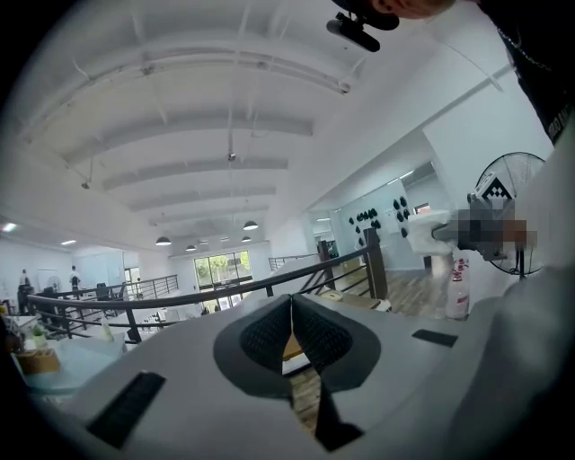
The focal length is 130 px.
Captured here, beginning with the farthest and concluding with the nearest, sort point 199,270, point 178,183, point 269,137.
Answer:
1. point 199,270
2. point 178,183
3. point 269,137

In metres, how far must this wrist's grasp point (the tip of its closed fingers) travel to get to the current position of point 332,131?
2.749

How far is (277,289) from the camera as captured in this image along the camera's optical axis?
7.834 feet

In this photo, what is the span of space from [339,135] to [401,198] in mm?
2175

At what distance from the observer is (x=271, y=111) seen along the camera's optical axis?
6.474 ft

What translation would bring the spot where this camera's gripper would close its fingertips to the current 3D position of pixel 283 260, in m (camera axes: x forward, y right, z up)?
(5.569, -0.246, -1.253)

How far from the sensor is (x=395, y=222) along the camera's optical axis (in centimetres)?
291.7

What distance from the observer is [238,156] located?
302.7cm

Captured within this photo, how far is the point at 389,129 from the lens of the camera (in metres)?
1.206

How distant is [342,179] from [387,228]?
85.80 inches

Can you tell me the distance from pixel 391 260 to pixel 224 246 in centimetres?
697.9

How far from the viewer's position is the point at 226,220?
6.319 m

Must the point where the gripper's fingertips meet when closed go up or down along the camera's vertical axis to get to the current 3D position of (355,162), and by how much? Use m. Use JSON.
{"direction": "up", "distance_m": 1.055}

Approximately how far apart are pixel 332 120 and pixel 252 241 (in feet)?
21.110

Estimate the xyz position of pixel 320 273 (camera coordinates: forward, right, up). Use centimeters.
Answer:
(288.8, 69.1, -98.0)

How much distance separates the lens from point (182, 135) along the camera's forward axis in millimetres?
1858

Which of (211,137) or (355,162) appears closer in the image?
(355,162)

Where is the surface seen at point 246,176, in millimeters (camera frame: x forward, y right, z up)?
(3909, -1300, 1625)

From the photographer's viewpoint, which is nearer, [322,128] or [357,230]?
[322,128]

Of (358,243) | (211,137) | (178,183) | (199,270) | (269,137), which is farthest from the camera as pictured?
(199,270)

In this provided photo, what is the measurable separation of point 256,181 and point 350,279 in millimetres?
4225

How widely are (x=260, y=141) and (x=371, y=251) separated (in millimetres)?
3059

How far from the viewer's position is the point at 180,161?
2.483 metres

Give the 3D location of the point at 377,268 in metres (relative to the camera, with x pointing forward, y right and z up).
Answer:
(1.693, 1.258, -0.551)

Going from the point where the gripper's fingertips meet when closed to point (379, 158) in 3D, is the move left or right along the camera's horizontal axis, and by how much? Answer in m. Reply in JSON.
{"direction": "right", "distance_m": 1.249}

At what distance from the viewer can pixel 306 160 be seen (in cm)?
293.7

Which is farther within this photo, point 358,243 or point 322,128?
point 358,243
